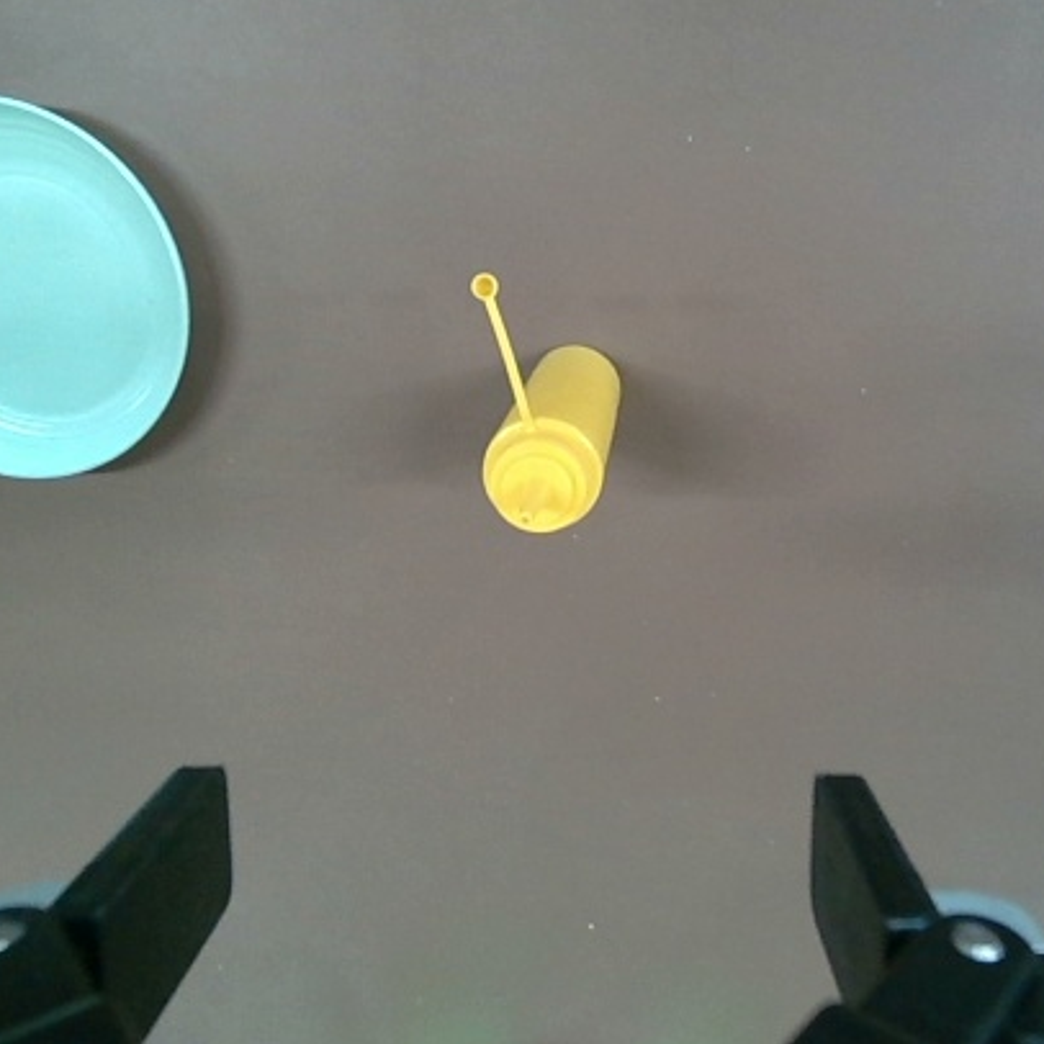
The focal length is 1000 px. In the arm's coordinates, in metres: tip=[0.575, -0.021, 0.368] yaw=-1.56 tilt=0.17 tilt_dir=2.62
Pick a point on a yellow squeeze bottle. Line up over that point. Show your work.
Yellow squeeze bottle: pixel (551, 443)
Going straight down, the gripper lands at: (627, 364)
Offset right in the image ≈ -0.022 m
Offset up in the image ≈ -0.002 m
Image right, in the arm's axes = (cos(yaw), sin(yaw)) = (cos(-1.56), sin(-1.56)) = (0.011, -1.000)
Image up, in the arm's axes = (-sin(yaw), cos(yaw)) = (1.000, 0.011)
Move = offset right * image right + offset up * image up = -0.022 * (0.011, -1.000) + (-0.002) * (1.000, 0.011) = (-0.002, 0.022) m
Target = tip + move = (0.575, -0.021) + (-0.002, 0.022) = (0.573, 0.001) m
Distance to move = sqrt((-0.002)^2 + 0.022^2) = 0.022 m
Lined up already (within 0.02 m)? 0.022 >= 0.02, so no
